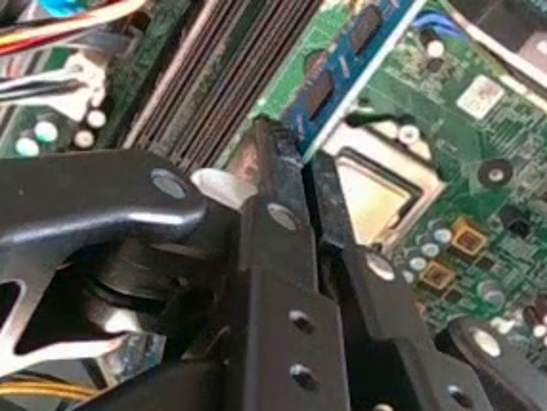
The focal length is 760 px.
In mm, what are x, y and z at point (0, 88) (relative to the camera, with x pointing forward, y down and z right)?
(210, -33, -77)

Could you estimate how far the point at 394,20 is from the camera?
0.163 metres

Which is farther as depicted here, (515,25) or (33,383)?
(33,383)

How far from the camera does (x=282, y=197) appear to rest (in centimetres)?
13.9

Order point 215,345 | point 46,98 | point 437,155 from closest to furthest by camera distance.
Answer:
point 215,345 → point 46,98 → point 437,155

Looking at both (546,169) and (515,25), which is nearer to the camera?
(515,25)

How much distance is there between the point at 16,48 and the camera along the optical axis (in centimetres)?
20.1

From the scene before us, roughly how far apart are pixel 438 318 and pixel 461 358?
0.199 metres

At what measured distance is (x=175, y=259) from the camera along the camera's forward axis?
11.4 centimetres

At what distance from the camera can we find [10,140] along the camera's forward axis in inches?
10.44

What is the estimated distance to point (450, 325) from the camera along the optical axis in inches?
4.88

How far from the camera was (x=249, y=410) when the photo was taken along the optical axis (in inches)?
3.06

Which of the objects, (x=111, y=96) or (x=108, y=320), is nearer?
(x=108, y=320)

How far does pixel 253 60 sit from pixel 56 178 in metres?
0.153

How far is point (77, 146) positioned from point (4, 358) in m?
0.172

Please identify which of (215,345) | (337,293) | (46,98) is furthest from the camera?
(46,98)

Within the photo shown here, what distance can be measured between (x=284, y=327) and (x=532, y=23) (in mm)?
120

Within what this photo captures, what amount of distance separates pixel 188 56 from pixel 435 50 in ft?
0.258

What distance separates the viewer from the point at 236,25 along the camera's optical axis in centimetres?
24.4

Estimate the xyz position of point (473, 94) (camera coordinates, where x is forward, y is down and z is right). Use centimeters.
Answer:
(26.3, -3.8, 6.8)

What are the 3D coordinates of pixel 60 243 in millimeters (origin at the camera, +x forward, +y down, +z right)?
(98, 5, -28)

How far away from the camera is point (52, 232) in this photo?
96 mm
